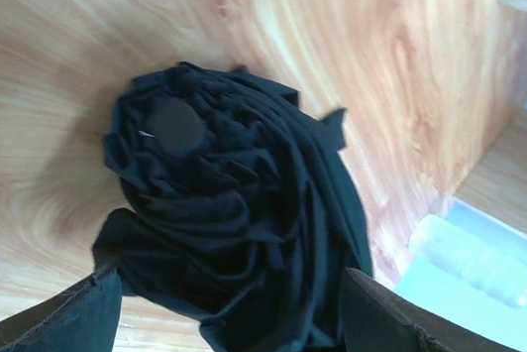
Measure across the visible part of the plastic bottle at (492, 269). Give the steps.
Physical size ≈ 5.9 cm
Endpoints: (481, 291), (502, 252)
Size in the image = √((502 − 481)² + (291 − 252)²) = 44 px
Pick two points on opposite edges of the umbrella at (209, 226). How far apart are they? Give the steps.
Physical size ≈ 10.6 cm
Endpoints: (108, 216), (367, 242)
Size in the image = √((367 − 108)² + (242 − 216)²) = 260 px
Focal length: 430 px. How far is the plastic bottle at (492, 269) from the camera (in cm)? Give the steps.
Depth = focal length × physical size ÷ size in the image = 430 × 5.9 ÷ 44 = 57.7 cm
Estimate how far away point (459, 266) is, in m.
0.601
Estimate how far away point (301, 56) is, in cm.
21.9
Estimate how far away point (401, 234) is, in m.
0.587
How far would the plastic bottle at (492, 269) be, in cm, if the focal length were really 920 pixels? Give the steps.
Depth = focal length × physical size ÷ size in the image = 920 × 5.9 ÷ 44 = 123.4 cm
